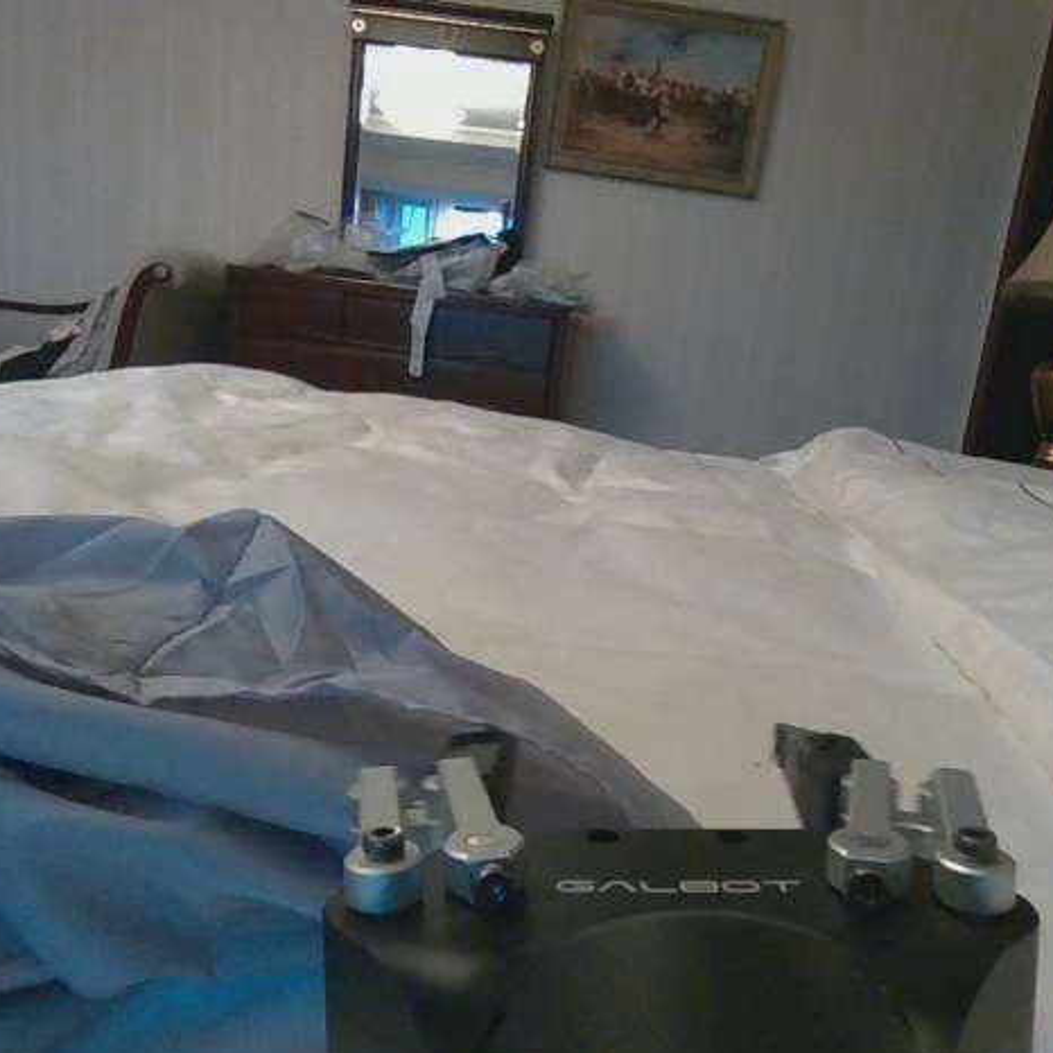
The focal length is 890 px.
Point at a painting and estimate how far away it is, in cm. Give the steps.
Location: (667, 89)
Endpoints: (562, 78), (770, 110)
Apparent span = √((770 - 562)² + (110 - 78)²) = 210 px
Actual span ≈ 77.9 cm
Distance = focal length × actual span / apparent span = 890 × 77.9 / 210 = 330.1 cm
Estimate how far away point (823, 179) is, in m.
3.31
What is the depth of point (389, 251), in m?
3.04
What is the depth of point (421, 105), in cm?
327.4
